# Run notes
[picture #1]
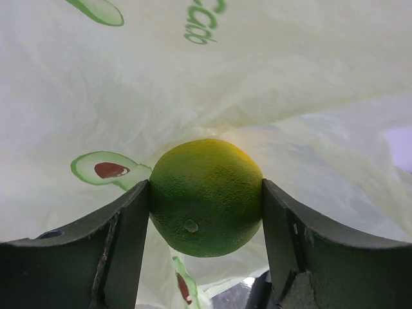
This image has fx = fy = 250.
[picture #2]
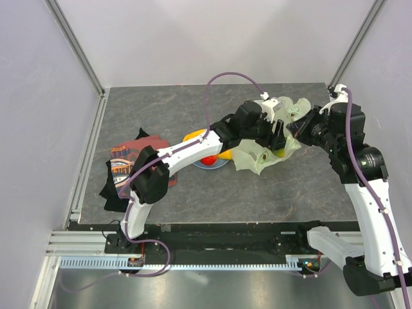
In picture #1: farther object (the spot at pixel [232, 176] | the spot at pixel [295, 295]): The spot at pixel [232, 176].
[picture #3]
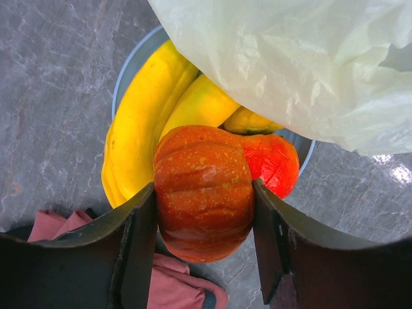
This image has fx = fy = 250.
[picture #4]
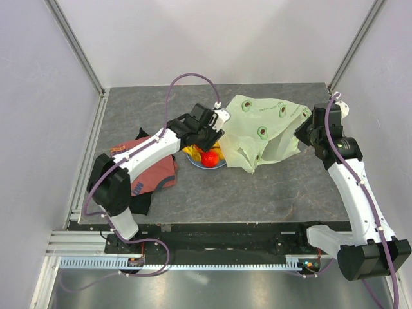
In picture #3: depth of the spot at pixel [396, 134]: 161 millimetres.
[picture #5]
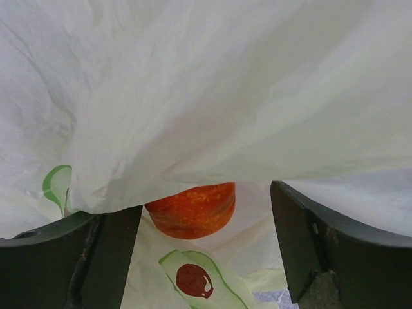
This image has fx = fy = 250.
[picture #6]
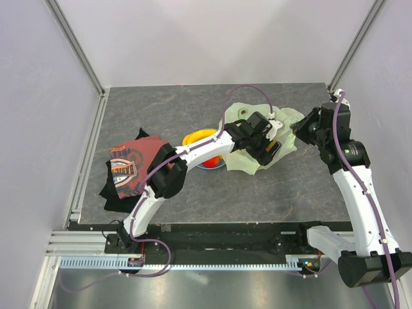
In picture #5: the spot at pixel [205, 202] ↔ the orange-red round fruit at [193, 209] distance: 8 millimetres.
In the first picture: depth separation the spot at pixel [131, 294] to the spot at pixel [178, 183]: 27 millimetres.
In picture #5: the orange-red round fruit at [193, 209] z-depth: 144 millimetres.
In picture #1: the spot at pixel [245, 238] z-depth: 138 millimetres.
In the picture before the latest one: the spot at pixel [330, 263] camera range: 77 millimetres.
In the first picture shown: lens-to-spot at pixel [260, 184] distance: 143 millimetres.
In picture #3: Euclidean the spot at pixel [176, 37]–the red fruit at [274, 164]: 112 millimetres.
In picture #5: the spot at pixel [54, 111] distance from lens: 186 millimetres.
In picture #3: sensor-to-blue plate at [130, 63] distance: 242 millimetres.
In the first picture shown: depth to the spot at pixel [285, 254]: 101 millimetres.
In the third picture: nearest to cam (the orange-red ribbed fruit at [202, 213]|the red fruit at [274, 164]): The orange-red ribbed fruit.
